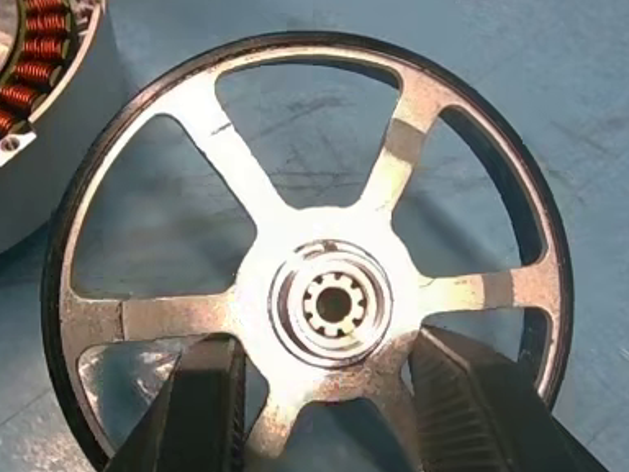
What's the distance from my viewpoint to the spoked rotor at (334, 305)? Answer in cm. 9.9
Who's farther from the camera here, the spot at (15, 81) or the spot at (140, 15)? spot at (140, 15)
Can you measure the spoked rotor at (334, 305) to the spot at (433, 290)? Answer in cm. 1.6
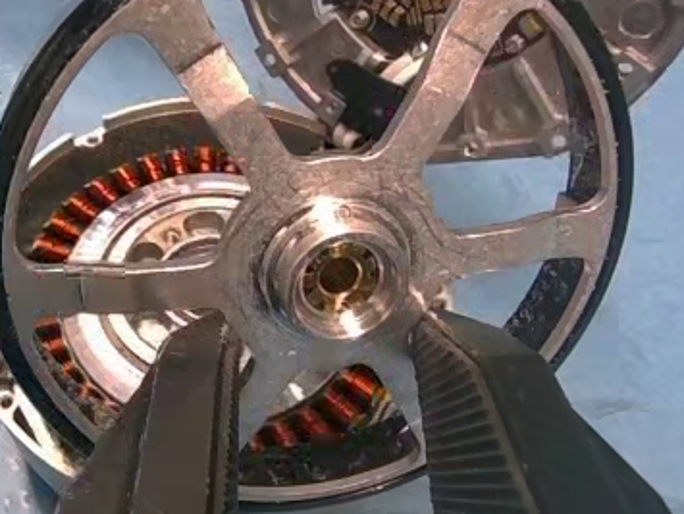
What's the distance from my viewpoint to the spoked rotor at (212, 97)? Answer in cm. 8.8
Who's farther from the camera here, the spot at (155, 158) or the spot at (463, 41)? spot at (155, 158)
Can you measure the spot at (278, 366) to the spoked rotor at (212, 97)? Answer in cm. 3.5
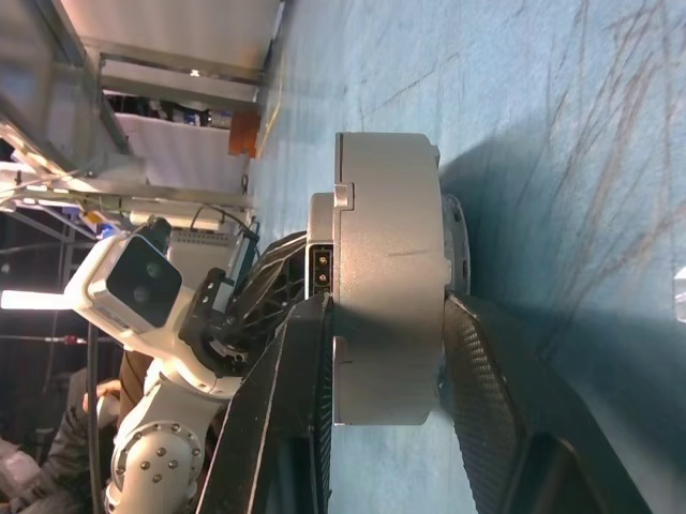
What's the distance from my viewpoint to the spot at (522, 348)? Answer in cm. 7.2
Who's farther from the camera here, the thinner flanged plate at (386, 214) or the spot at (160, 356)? spot at (160, 356)
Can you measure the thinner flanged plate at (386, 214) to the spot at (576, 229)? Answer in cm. 4.3
